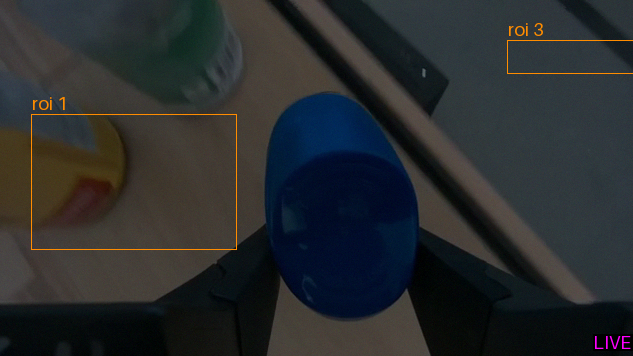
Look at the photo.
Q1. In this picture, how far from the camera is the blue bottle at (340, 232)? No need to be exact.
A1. 8 centimetres

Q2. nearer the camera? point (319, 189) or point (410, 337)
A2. point (319, 189)

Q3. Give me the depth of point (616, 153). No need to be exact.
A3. 105 centimetres

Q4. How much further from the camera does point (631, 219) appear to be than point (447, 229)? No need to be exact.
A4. 85 centimetres

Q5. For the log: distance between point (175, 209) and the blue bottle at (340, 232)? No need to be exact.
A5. 14 centimetres

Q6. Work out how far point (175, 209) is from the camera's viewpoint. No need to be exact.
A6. 19 centimetres

